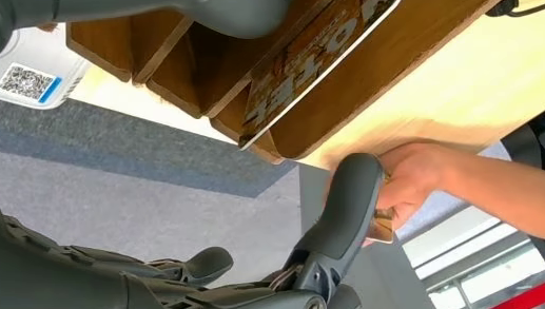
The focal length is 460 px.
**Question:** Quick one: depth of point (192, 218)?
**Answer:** roughly 89.4 inches

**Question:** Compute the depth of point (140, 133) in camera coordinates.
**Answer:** roughly 62.7 inches

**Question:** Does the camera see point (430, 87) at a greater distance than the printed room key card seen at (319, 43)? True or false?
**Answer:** true

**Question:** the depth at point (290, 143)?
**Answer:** roughly 5.8 inches

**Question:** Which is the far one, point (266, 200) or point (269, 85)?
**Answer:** point (266, 200)

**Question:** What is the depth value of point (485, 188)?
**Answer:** roughly 17.9 inches

